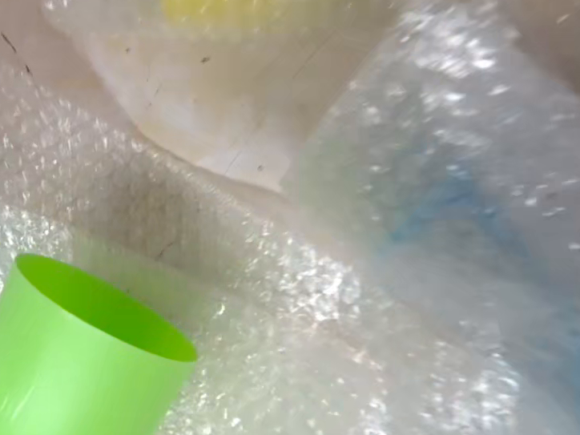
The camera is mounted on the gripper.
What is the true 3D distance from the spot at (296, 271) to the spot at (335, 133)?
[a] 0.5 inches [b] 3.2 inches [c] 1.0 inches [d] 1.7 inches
b
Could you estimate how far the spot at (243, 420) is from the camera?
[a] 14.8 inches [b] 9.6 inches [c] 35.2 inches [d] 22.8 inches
b
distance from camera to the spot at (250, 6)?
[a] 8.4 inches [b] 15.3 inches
a
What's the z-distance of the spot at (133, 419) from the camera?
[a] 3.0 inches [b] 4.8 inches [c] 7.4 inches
c
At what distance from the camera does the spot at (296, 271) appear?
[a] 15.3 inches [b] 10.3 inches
b
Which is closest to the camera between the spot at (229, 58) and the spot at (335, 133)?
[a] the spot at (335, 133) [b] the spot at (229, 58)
a
